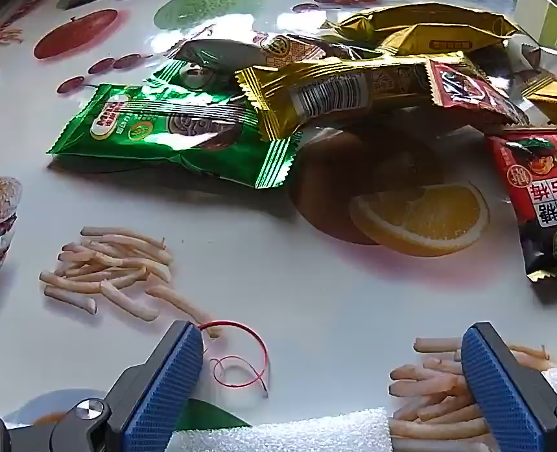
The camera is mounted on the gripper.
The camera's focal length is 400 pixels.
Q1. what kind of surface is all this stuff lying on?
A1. a white fruit-print table cover

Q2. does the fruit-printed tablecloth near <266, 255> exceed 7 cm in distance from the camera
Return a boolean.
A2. true

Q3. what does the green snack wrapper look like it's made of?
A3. shiny foil or plastic

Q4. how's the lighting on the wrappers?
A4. bright, with shiny glare

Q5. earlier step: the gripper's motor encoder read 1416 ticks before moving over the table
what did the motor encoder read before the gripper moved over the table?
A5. it read 1416 ticks.

